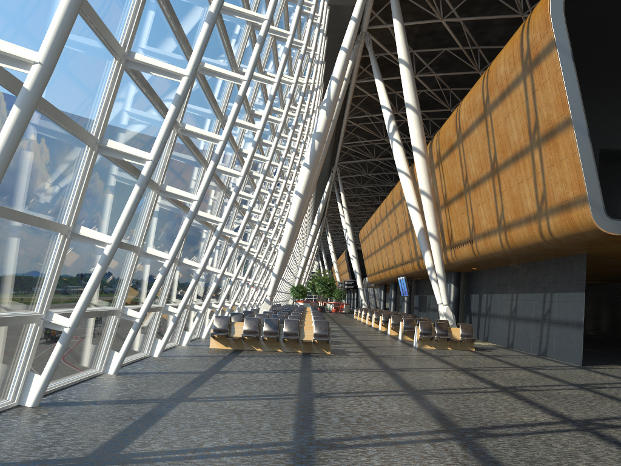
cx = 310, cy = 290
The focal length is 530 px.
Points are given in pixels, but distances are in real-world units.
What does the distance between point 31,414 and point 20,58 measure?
3994mm

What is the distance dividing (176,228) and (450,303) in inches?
674

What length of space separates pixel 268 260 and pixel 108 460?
21009 millimetres

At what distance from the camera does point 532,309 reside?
58.1 ft

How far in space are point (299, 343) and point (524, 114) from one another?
7.97 meters

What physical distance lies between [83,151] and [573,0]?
10.8 metres

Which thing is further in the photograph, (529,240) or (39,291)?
(529,240)

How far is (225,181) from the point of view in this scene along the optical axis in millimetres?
14550

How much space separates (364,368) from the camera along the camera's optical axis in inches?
462

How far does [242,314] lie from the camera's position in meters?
17.5

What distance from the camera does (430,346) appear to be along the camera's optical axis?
1764 cm

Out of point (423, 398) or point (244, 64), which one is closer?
point (423, 398)

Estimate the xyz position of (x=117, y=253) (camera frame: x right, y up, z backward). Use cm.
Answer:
(-305, 60, -845)

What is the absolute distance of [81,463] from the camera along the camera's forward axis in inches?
177

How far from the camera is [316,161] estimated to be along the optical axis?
21.0m

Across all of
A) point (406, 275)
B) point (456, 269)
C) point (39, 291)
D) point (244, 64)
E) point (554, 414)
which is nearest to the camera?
point (39, 291)

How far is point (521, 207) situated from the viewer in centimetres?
1394

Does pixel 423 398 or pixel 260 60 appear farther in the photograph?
pixel 260 60

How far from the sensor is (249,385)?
875 centimetres

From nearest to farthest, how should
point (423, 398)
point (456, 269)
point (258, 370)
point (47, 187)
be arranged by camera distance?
1. point (47, 187)
2. point (423, 398)
3. point (258, 370)
4. point (456, 269)

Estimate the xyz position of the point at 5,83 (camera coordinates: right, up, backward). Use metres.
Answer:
(-2.61, 1.77, -4.56)

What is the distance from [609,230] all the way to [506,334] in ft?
31.6

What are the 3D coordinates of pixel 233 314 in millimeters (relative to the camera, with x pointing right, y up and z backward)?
(-2519, -752, -17554)
